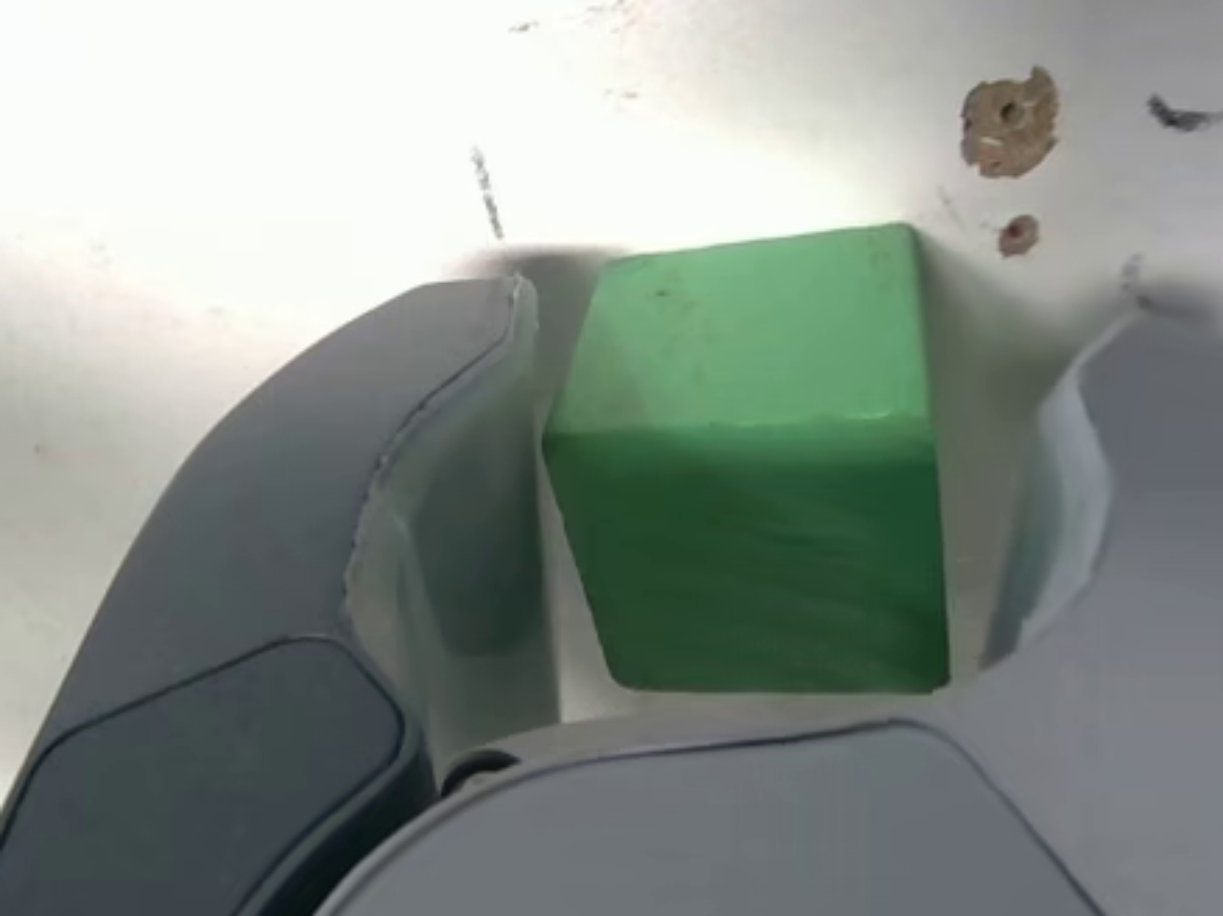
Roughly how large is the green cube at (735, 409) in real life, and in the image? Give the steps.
Real span ≈ 5.4 cm
Edge pixels: (721, 248), (762, 690)
Span in the image = sqrt((762 - 721)^2 + (690 - 248)^2) = 444 px
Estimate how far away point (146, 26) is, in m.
0.144
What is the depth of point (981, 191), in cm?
13.0
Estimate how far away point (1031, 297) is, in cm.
13.6
